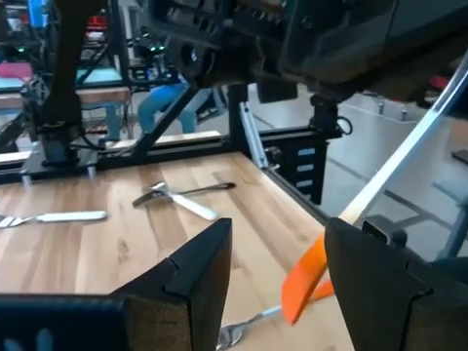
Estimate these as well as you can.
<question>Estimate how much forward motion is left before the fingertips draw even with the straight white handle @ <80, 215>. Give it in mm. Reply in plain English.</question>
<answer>The gripper's remaining advance to be level with the straight white handle @ <80, 215> is 319 millimeters.</answer>
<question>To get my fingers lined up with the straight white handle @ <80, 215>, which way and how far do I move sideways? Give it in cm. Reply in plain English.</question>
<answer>Relative to the jaws, the side-to-side position of the straight white handle @ <80, 215> is 26.8 centimeters to the left.</answer>
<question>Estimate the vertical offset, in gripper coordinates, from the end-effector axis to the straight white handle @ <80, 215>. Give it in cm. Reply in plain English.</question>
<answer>The up/down offset of the straight white handle @ <80, 215> from the tool axis, in the gripper's frame, is 15.5 centimeters down.</answer>
